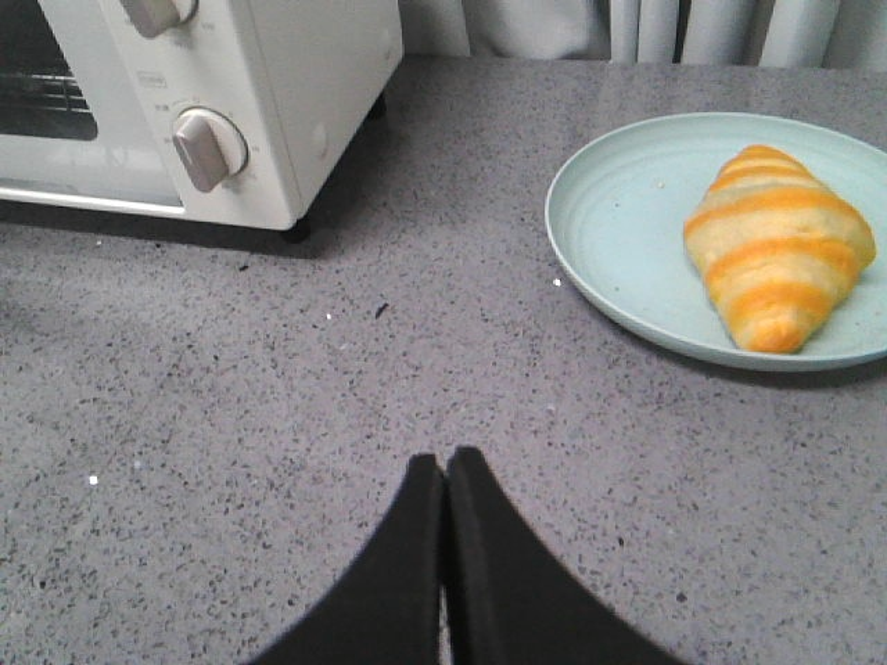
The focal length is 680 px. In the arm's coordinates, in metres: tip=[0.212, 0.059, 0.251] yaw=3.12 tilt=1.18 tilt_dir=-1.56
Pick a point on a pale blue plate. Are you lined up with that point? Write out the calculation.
Pale blue plate: pixel (625, 222)
Spot straight below the gripper: below the image
Error right in the image ≈ 0.094 m
Error up in the image ≈ 0.253 m
Image right, in the arm's axes = (cos(yaw), sin(yaw)) = (cos(3.12), sin(3.12)) = (-1.000, 0.022)
Image up, in the arm's axes = (-sin(yaw), cos(yaw)) = (-0.022, -1.000)
Move = error right × image right + error up × image up = 0.094 × (-1.000, 0.022) + 0.253 × (-0.022, -1.000) = (-0.100, -0.251) m
Goal = tip + move = (0.212, 0.059) + (-0.100, -0.251) = (0.112, -0.192) m
Distance to move = √((-0.100)² + (-0.251)²) = 0.270 m
Lined up (within 0.02 m)? 0.270 ≥ 0.02, so no
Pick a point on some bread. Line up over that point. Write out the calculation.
Bread: pixel (774, 244)
Spot straight below the gripper: below the image
Error right in the image ≈ 0.140 m
Error up in the image ≈ 0.178 m
Image right, in the arm's axes = (cos(yaw), sin(yaw)) = (cos(3.12), sin(3.12)) = (-1.000, 0.022)
Image up, in the arm's axes = (-sin(yaw), cos(yaw)) = (-0.022, -1.000)
Move = error right × image right + error up × image up = 0.140 × (-1.000, 0.022) + 0.178 × (-0.022, -1.000) = (-0.144, -0.175) m
Goal = tip + move = (0.212, 0.059) + (-0.144, -0.175) = (0.068, -0.116) m
Distance to move = √((-0.144)² + (-0.175)²) = 0.227 m
Lined up before moving (within 0.02 m)? 0.227 ≥ 0.02, so no
